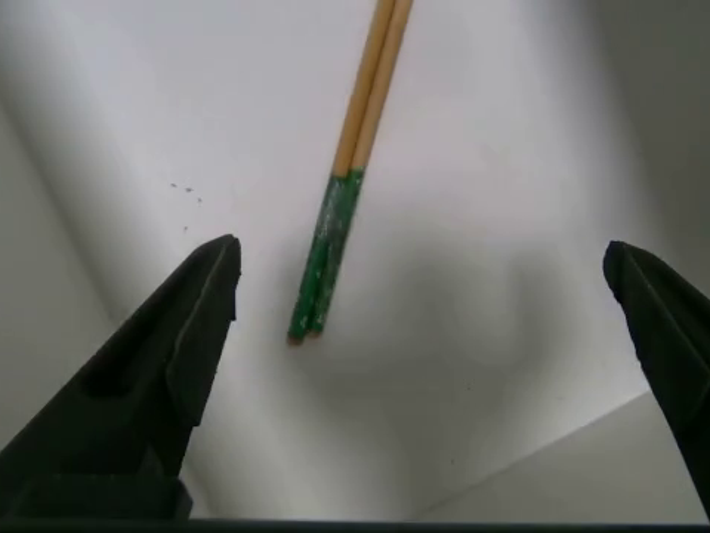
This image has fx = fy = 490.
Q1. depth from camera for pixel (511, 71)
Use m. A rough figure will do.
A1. About 0.22 meters.

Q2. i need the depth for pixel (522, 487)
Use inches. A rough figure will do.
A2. Estimated at 9 inches.

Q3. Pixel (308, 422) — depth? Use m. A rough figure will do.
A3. About 0.23 meters from the camera.

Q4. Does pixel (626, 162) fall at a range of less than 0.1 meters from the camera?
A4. Nope.

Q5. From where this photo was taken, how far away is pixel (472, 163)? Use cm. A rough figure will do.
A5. About 23 centimeters.

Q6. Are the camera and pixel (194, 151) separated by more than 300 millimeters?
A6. Nope.

